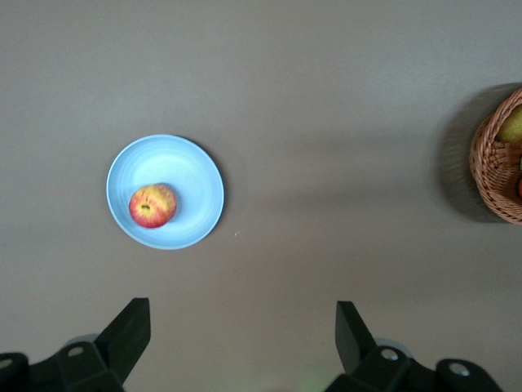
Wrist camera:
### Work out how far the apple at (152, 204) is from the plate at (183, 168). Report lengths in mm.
87 mm or so.

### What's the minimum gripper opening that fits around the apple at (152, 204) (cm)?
Probably around 7.5 cm.

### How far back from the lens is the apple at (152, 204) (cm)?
The camera is 49.8 cm from the apple at (152, 204).

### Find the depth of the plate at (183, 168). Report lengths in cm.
Somewhere near 54.9 cm.

